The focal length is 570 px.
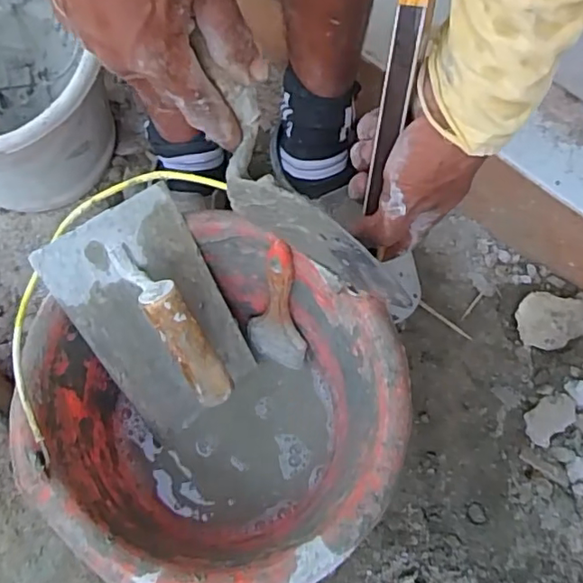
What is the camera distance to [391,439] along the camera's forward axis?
1.314 feet

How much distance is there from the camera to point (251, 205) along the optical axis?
364 mm

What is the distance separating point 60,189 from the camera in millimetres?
657

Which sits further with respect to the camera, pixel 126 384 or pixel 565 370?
pixel 565 370

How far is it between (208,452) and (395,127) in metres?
0.336

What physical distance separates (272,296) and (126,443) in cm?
19.4

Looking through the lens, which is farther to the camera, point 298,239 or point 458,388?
point 458,388

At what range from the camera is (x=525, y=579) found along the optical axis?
537 millimetres

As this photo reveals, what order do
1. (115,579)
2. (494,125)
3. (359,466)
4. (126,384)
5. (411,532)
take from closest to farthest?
(494,125) < (115,579) < (359,466) < (126,384) < (411,532)

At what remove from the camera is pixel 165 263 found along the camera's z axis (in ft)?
1.580

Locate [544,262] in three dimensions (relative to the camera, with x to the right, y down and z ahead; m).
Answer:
(0.288, -0.033, 0.645)

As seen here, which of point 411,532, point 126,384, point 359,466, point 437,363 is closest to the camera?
point 359,466

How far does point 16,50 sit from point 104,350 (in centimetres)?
44.9

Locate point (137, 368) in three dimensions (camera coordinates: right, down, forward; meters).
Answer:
(-0.134, 0.067, 0.493)

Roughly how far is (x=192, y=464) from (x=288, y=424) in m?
0.095

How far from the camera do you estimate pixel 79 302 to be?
17.66 inches

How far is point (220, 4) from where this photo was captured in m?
0.291

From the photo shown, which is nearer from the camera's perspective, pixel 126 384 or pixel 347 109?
pixel 126 384

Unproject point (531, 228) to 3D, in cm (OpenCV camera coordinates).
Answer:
(26.3, -6.9, 62.1)

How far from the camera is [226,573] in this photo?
0.362 metres

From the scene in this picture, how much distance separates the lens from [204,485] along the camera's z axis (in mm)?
515

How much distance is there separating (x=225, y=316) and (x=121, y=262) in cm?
11.5

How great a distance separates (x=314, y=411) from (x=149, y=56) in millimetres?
358
